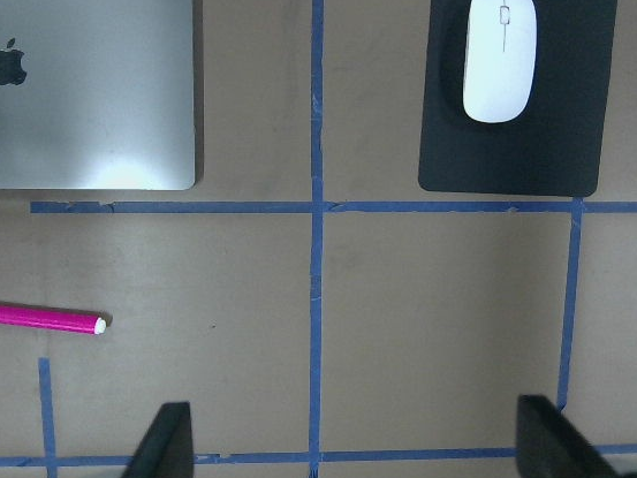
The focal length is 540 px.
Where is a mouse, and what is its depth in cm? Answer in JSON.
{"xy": [501, 21], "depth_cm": 44.2}
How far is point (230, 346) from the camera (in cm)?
49.4
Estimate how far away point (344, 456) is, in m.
0.513
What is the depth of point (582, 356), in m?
0.510
